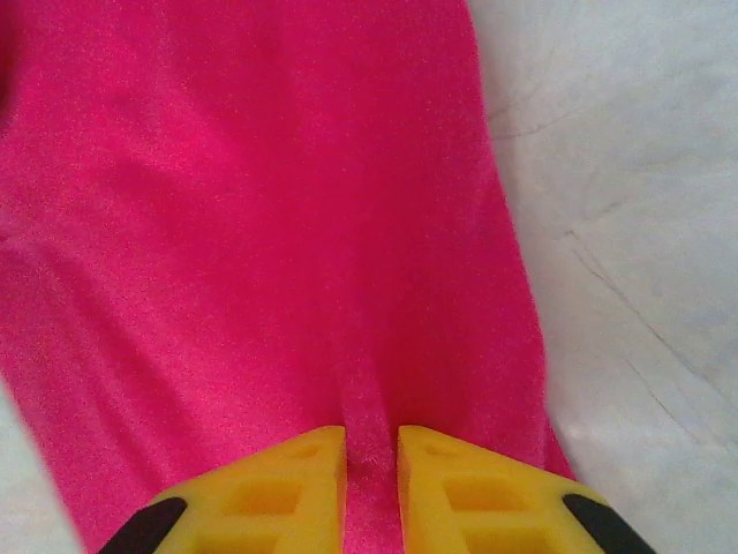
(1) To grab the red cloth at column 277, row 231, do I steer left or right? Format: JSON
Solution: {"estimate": "left"}
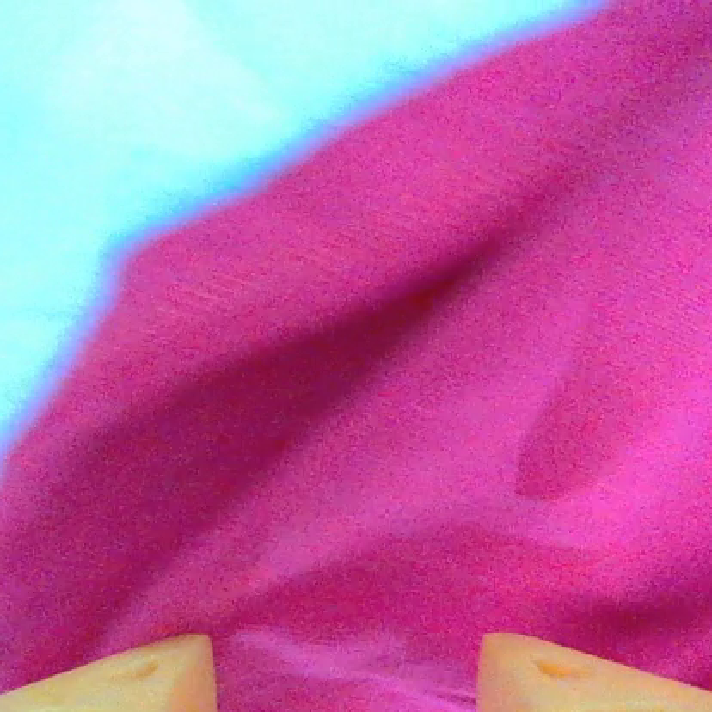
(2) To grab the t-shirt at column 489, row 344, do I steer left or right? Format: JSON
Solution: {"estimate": "right"}
